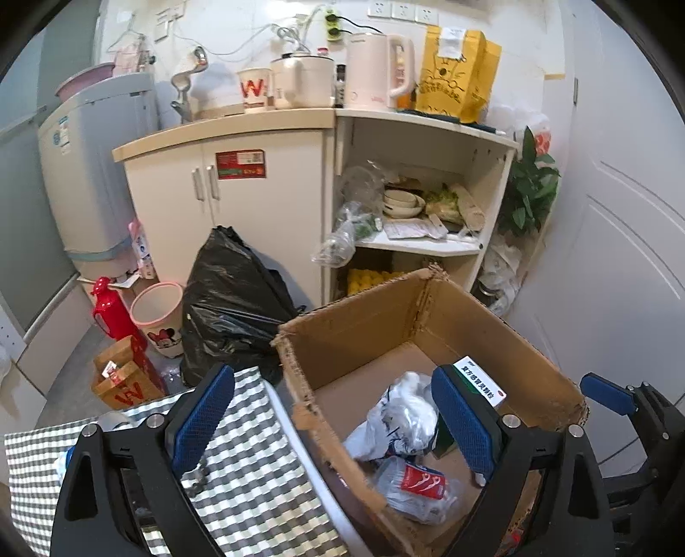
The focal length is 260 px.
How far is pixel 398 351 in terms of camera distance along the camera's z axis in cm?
40.4

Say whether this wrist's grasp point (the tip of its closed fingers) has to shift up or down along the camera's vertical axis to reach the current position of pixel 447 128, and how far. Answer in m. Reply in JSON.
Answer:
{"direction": "up", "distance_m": 0.423}

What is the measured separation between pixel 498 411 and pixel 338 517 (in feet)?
0.810

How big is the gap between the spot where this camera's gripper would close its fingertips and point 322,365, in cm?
19.9

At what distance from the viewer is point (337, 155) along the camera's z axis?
1.938 ft

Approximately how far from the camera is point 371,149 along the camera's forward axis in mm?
891

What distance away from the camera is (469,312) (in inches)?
11.88

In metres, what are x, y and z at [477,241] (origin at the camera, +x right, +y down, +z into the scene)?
(0.460, -0.165, 0.737)

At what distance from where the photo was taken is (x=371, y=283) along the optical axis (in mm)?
1026

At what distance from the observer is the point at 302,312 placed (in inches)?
32.11

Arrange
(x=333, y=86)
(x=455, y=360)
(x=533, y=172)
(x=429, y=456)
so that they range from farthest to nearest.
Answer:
(x=533, y=172) > (x=333, y=86) > (x=455, y=360) > (x=429, y=456)

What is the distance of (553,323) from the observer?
692 mm

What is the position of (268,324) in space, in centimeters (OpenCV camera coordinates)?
(-18.3, 8.8, 73.5)

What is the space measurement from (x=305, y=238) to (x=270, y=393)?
509 millimetres

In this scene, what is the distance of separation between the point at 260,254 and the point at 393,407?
0.655m

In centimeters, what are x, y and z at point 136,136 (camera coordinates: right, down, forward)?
(-76.6, -61.7, 68.0)

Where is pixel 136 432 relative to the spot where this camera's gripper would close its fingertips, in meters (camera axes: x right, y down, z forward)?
(-0.064, 0.011, -0.071)

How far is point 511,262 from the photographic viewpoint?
843 millimetres

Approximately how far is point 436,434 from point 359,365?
0.183 meters

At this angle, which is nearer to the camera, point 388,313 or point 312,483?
point 312,483

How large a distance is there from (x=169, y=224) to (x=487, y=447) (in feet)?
3.096

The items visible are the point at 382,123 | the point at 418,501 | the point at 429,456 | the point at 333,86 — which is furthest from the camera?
the point at 382,123

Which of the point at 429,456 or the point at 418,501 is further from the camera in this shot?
the point at 429,456

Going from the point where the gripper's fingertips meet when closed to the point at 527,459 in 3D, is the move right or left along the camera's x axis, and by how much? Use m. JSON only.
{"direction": "right", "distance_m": 0.056}

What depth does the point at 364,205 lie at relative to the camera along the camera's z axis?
728 millimetres

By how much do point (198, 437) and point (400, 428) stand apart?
0.627 ft
